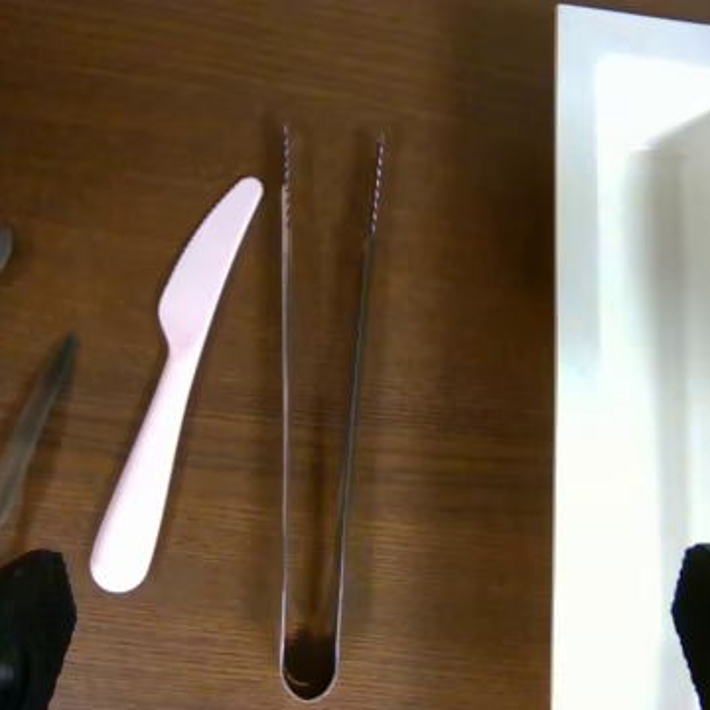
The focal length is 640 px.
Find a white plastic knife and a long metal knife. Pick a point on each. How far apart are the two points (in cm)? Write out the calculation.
White plastic knife: at (200, 277), depth ≈ 26.3 cm
Long metal knife: at (2, 494), depth ≈ 24.2 cm
Gap across the image ≈ 11.0 cm
Depth gap = 26.3 − 24.2 = 2.1 cm
Total distance = √(gap across the image² + depth gap²) = √(11.0² + 2.1²) = 11.2 cm
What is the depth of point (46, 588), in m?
0.089
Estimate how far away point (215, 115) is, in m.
0.280
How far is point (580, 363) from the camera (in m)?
0.224
